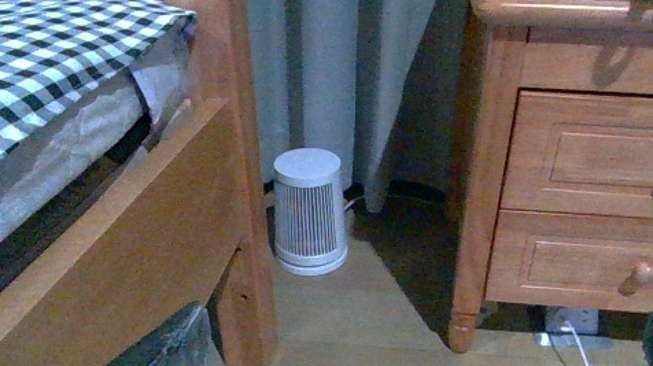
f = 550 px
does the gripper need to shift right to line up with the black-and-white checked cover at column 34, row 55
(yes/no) no
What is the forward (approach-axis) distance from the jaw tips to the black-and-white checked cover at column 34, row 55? Something like 248 mm.
